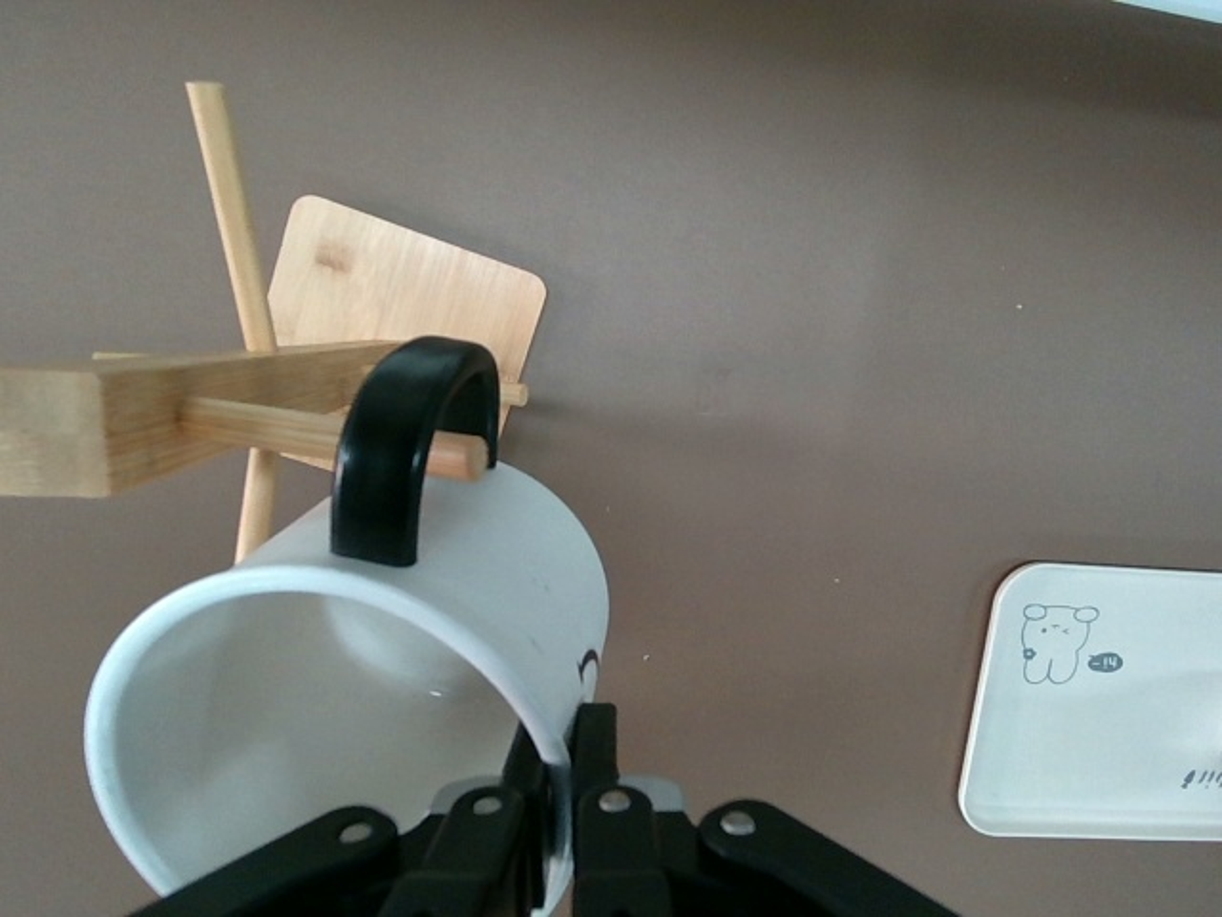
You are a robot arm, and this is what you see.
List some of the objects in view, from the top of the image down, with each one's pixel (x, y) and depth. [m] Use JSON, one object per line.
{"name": "wooden mug rack", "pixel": [348, 287], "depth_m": 0.454}
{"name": "white rectangular tray", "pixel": [1096, 713], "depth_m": 0.557}

